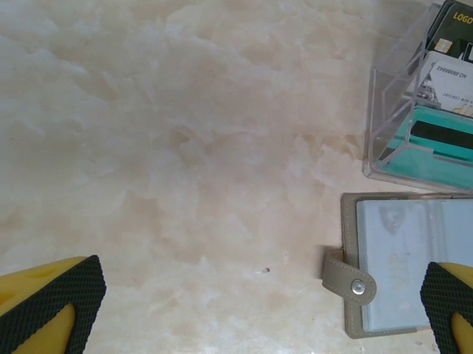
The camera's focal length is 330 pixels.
**If a printed copy of the photo were rotated by 180 degrees twice, where would the card holder at [343, 277] be, right or left?**
right

**Moving sideways, through which edge could the wallet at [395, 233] leave the frame after the shorter trip: right or left?**
right

**If someone said the camera shows the wallet on the gripper's right, would you agree or disagree?**
agree

